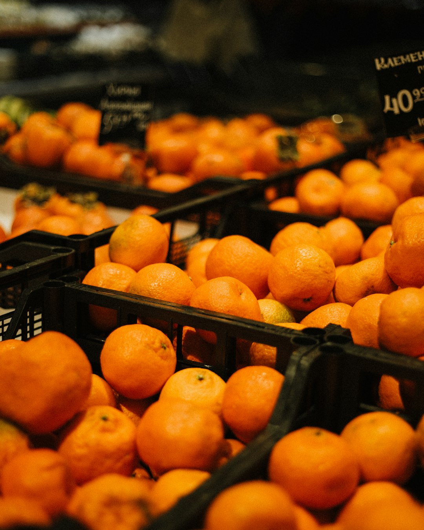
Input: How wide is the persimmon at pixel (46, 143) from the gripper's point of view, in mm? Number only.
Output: 72
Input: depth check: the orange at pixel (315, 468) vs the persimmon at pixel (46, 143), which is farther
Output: persimmon
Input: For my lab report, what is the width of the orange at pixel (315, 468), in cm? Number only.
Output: 7.0
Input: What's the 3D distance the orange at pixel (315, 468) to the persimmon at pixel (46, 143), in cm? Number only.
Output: 76.6
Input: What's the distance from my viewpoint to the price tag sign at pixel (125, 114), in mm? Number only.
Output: 1261
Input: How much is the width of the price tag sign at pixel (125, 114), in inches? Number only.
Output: 3.0
